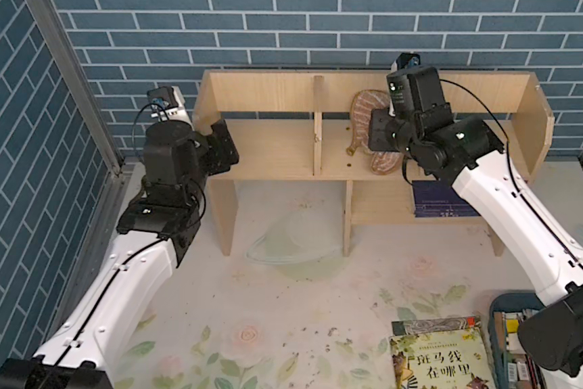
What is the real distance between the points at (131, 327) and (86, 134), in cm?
78.6
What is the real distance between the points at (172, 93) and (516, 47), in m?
0.697
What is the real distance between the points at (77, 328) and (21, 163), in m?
0.555
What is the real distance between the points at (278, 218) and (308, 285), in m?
0.177
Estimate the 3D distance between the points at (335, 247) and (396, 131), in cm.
40.8
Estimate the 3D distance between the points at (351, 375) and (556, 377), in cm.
39.8
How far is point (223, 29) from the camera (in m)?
0.998
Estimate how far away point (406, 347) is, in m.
0.915
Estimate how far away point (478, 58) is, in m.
1.061
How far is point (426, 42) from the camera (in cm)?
102.1
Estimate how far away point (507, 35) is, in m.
1.013
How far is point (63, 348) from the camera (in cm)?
44.9
